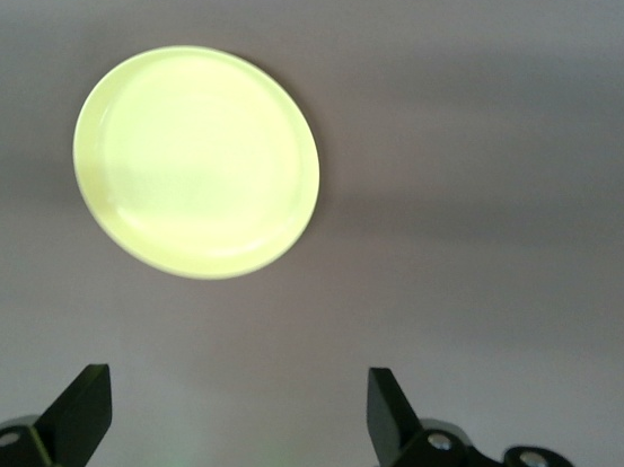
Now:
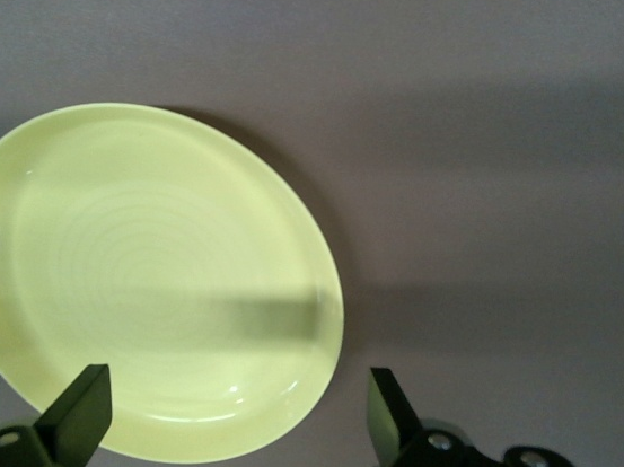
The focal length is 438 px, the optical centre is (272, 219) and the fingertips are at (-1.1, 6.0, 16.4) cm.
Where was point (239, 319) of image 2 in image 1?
[247, 198]
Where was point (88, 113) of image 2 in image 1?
[184, 52]
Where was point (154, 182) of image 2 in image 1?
[213, 97]
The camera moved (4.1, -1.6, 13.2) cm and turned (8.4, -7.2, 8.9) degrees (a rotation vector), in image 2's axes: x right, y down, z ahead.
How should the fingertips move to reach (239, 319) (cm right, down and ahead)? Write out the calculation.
In image 1: (247, 198)
Lens distortion: small
Corrected for the turn = (247, 198) rotated by (-8.4, 7.2, -8.9) degrees = (304, 262)
Parallax in x = 304 - 239 = 65 px
Pixels from centre = 304 - 272 = 32 px
Depth = (focal length · move right - pixels from centre · move ahead) / parallax = (438 · 4.1 - 32 · 13.2) / 65 = (1795.8 - 422.4) / 65 = 1373.4 / 65 = 21.1 cm
Right of the camera = (x - centre x) · depth / focal length = (239 - 272) · 21.1 / 438 = -1.6 cm
Down from the camera = (y - centre y) · depth / focal length = (319 - 219) · 21.1 / 438 = 4.8 cm
From the fingertips = (right, down, depth) - fingertips = (-1.6, 4.8, 21.1) - (-1.1, 6.0, 16.4) = (-0.5, -1.2, 4.7) cm
Is that point where the fingertips would close? no
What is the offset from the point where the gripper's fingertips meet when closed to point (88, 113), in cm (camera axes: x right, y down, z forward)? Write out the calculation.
In image 1: (184, 52)
Lens distortion: small
Corrected for the turn = (184, 52) rotated by (-8.4, 7.2, -8.9) degrees = (224, 135)
Parallax in x = 224 - 88 = 136 px
Pixels from centre = 224 - 272 = -48 px
Depth = (focal length · move right - pixels from centre · move ahead) / parallax = (438 · 4.1 - (-48) · 13.2) / 136 = (1795.8 - (-633.6)) / 136 = 2429.4 / 136 = 17.9 cm
Right of the camera = (x - centre x) · depth / focal length = (88 - 272) · 17.9 / 438 = -7.5 cm
Down from the camera = (y - centre y) · depth / focal length = (113 - 219) · 17.9 / 438 = -4.3 cm
From the fingertips = (right, down, depth) - fingertips = (-7.5, -4.3, 17.9) - (-1.1, 6.0, 16.4) = (-6.4, -10.3, 1.5) cm
Is that point where the fingertips would close? no
